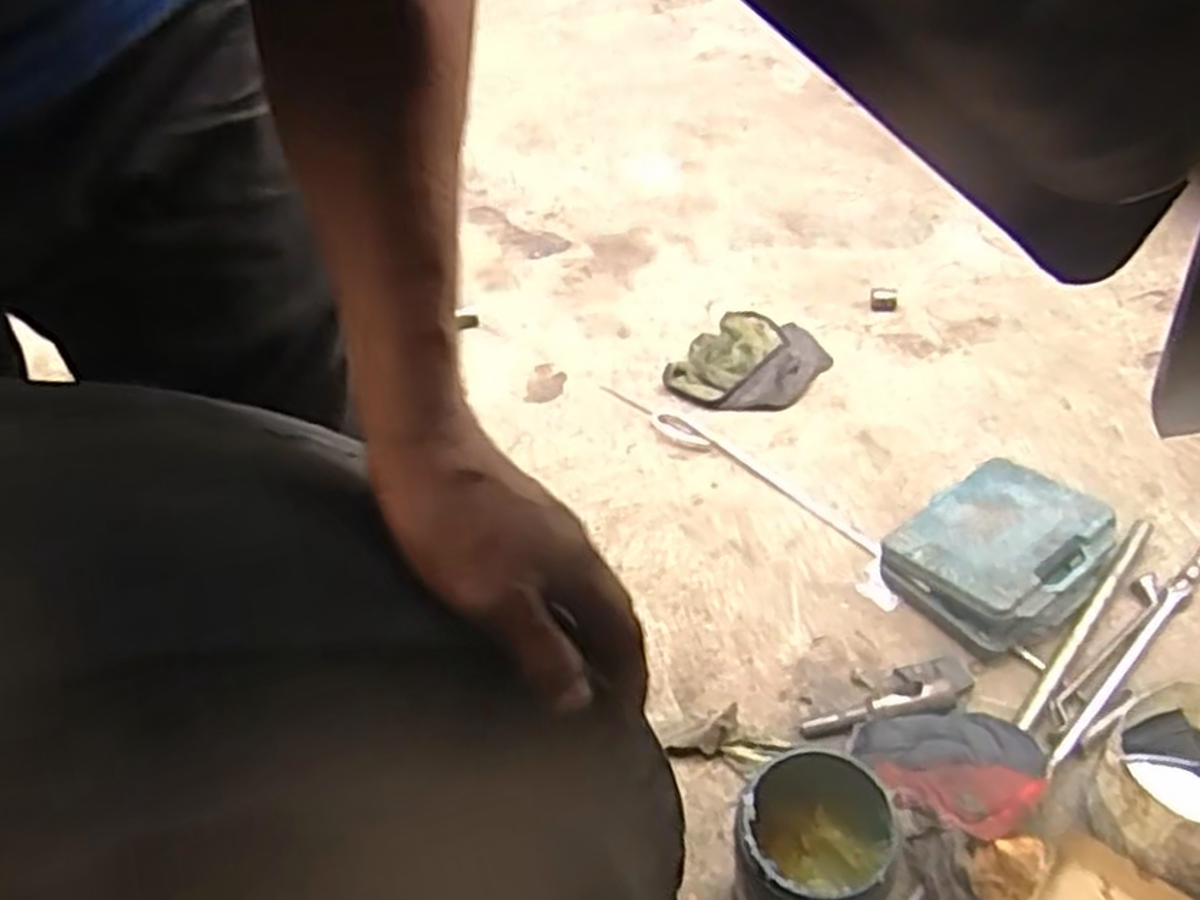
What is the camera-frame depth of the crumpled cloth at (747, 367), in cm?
146.1
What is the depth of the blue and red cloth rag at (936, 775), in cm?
98.6
